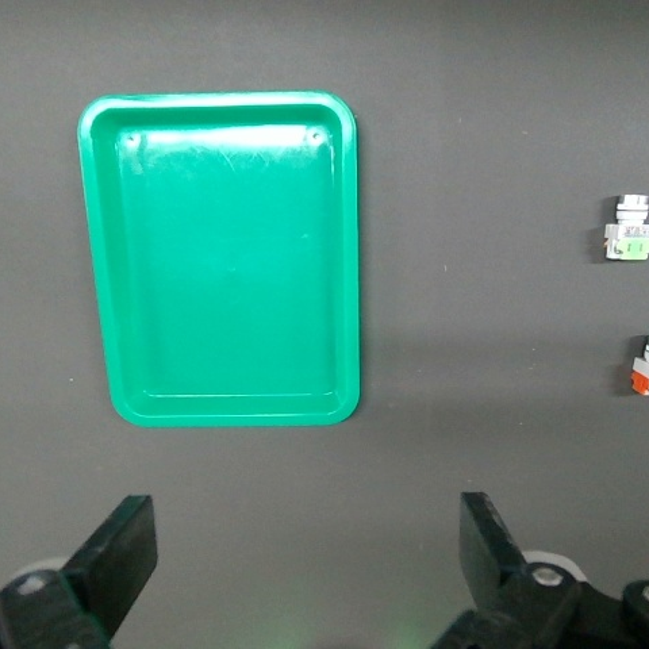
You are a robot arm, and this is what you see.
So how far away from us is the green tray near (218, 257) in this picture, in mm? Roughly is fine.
The green tray near (218, 257) sits 550 millimeters from the camera.
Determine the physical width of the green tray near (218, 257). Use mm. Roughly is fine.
The green tray near (218, 257) measures 267 millimeters across.
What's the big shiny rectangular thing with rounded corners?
A shallow green tray.
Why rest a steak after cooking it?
Resting lets the juices settle so less runs out when you cut it.
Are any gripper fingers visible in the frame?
Yes, at the bottom corners.
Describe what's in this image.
An empty green tray sits on a dark grey surface, with two small white parts with coloured sections at the right edge and black gripper fingers at the bottom corners.
